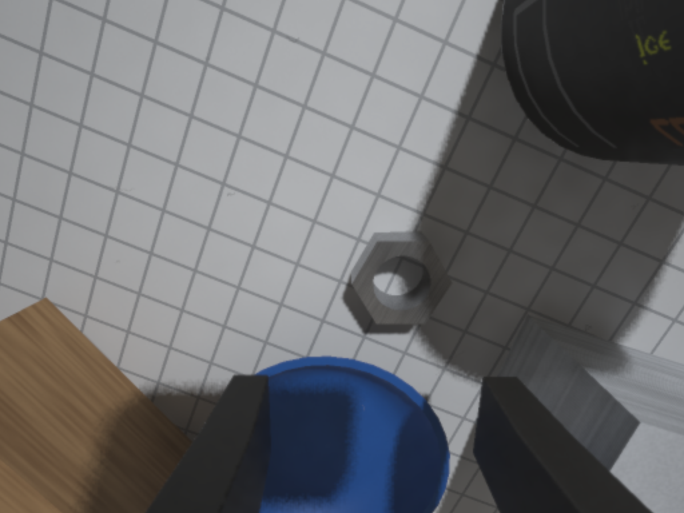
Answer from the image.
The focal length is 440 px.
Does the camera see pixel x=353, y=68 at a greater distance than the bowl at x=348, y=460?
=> No
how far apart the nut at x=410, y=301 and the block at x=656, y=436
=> About 0.07 meters
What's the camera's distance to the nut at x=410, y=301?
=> About 0.14 meters
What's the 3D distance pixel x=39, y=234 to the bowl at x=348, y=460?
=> About 0.13 meters
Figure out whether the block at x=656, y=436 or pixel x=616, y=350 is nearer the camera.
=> The block at x=656, y=436
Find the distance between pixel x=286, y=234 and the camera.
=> About 0.14 meters
